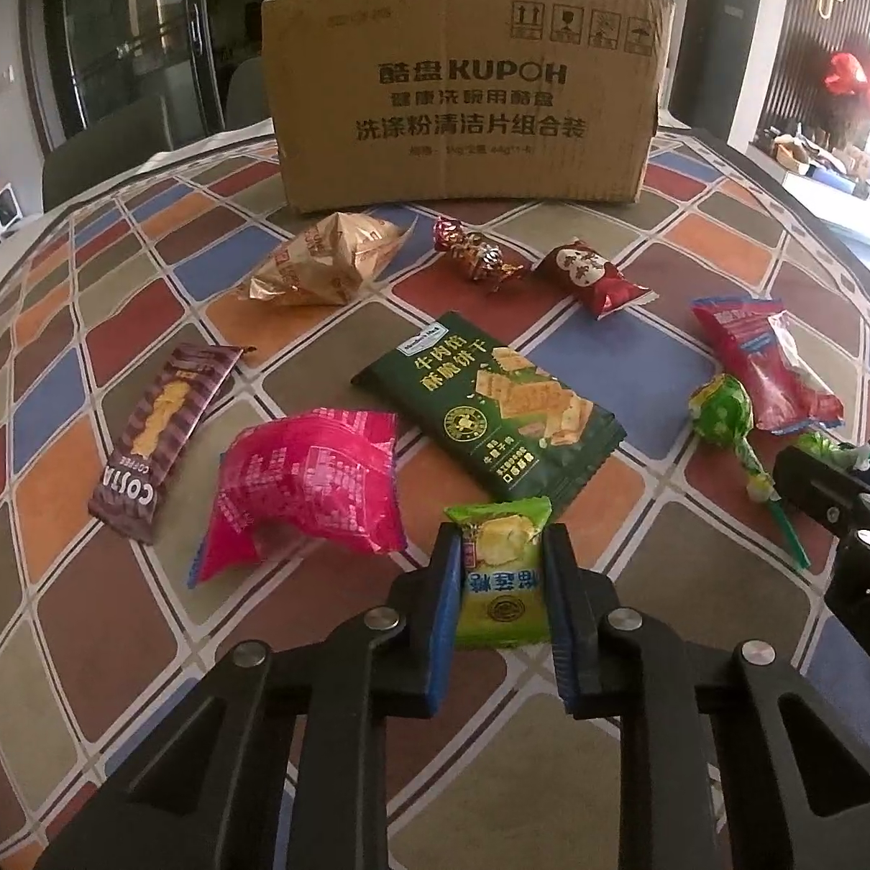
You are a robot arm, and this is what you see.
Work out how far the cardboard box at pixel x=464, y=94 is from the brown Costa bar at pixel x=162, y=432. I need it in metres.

Roughly 0.223m.

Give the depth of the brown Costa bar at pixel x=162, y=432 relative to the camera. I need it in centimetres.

13.6cm, roughly.

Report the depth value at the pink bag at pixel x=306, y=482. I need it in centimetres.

Somewhere near 10.4cm.

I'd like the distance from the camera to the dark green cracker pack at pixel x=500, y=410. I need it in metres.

It's about 0.146m away.

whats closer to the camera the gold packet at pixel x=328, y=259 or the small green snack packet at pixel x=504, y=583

The small green snack packet, it seems.

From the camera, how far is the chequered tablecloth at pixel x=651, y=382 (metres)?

Maybe 0.171m.

